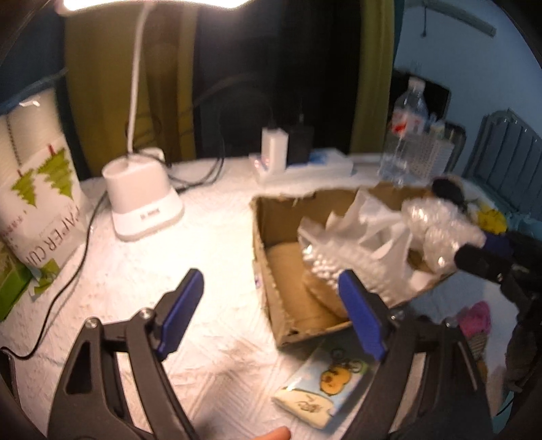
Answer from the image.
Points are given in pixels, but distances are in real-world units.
> Distance between the spot at pixel <291, 190> and the spot at pixel <179, 315> please
Around 27.0 cm
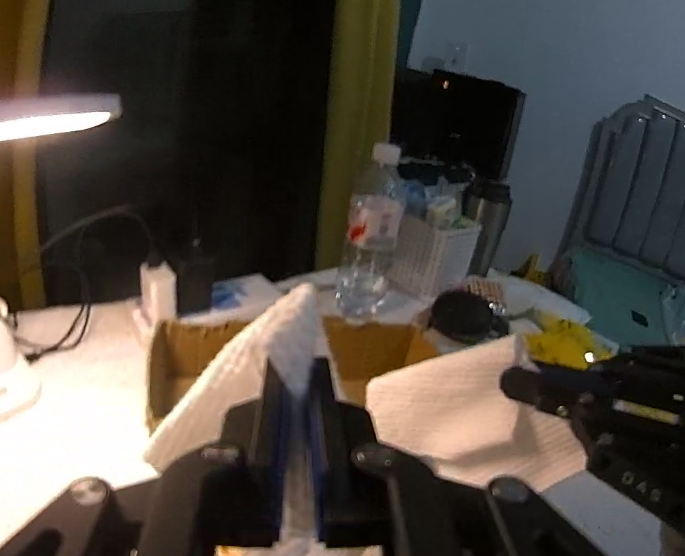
> Distance between the spot at pixel <566, 41> and the spot at pixel <467, 7> please
Around 55.1 cm
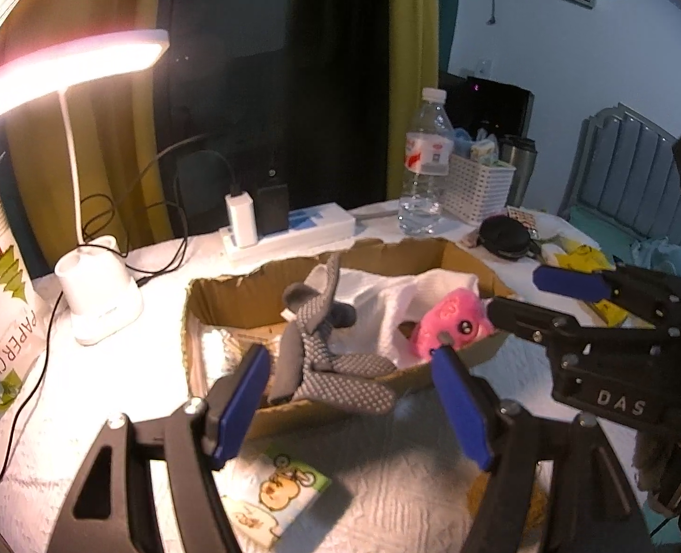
> Distance between the spot at pixel <513, 272> and the spot at pixel <307, 337> please
Around 32.8 cm
